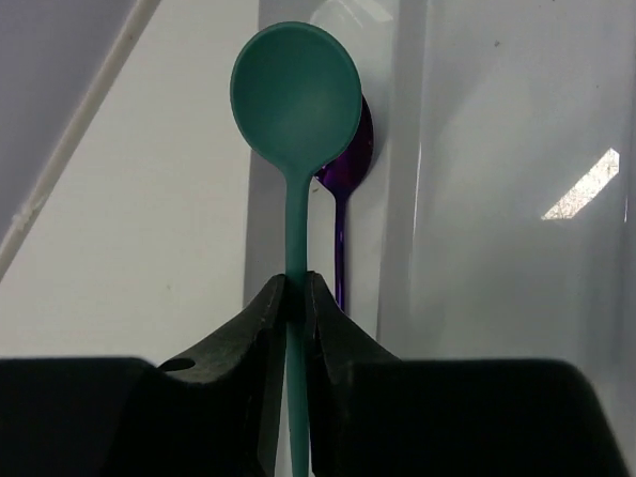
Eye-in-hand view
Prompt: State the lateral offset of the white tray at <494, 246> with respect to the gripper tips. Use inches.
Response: right 3 inches

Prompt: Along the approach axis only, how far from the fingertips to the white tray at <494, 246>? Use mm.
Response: approx. 22 millimeters

